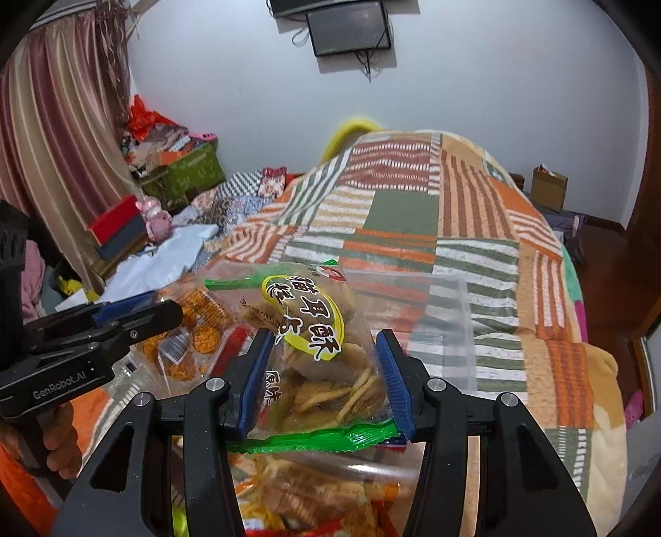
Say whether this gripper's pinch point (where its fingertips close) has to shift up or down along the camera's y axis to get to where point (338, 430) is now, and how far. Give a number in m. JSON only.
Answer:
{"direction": "down", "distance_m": 0.022}

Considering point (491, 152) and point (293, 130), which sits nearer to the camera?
point (491, 152)

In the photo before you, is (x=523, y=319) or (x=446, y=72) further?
(x=446, y=72)

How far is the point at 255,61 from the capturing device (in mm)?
1079

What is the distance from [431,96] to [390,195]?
3.635 ft

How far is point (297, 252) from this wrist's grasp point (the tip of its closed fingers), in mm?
234

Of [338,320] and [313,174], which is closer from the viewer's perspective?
[338,320]

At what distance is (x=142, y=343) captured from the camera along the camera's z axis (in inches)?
5.28

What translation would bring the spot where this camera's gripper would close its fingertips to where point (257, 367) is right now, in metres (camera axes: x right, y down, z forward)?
(-0.024, -0.003, -0.044)

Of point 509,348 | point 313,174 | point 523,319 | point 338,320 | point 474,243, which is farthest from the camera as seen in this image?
point 313,174

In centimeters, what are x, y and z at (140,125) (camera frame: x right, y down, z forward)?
(-139.4, -113.4, 132.6)

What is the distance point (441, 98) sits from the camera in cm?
100.8

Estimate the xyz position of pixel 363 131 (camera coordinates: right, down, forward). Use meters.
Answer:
(0.225, -0.803, 1.264)

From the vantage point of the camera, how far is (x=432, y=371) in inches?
8.06

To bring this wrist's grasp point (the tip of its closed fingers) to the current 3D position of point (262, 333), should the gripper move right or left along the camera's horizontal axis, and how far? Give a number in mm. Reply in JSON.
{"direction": "left", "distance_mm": 25}

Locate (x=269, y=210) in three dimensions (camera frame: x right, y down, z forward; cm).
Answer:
(-11.4, -13.7, 52.7)

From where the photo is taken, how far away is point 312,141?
1402 mm

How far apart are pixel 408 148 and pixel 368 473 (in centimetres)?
55.0

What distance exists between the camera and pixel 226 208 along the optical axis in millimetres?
946

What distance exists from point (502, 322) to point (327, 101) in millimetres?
1419

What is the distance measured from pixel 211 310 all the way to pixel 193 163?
1.602 metres

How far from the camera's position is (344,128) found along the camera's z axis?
128.3 centimetres

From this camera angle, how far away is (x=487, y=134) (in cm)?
104.6

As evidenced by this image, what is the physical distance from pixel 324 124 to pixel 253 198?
743 mm

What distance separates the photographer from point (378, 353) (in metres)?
0.102

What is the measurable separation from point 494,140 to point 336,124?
924mm

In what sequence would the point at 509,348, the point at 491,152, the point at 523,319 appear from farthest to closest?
the point at 491,152
the point at 523,319
the point at 509,348
